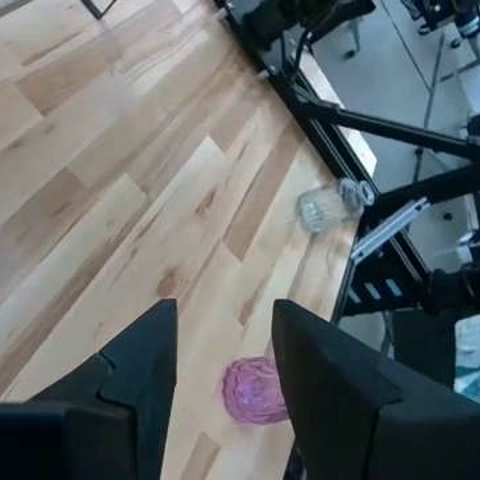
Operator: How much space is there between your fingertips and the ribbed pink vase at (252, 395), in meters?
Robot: 0.373 meters
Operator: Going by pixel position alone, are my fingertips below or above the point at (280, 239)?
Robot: below
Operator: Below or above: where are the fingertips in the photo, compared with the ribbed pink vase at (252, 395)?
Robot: above
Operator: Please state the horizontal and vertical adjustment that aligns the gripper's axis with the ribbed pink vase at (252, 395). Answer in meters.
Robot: 0.052 meters to the right, 0.248 meters down
